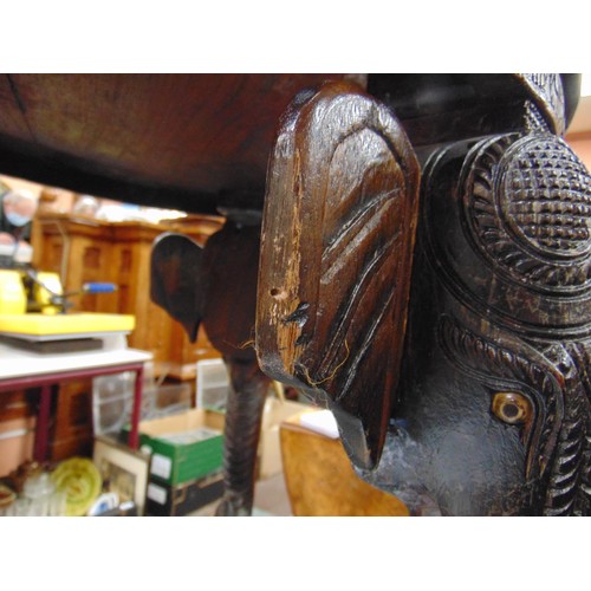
The camera is separated from the wooden cabinet by 382 cm.
From the lens, the cardboard box near [183, 446] is about 325 cm away.
The range from the camera to the point at [488, 466] is 141 cm.
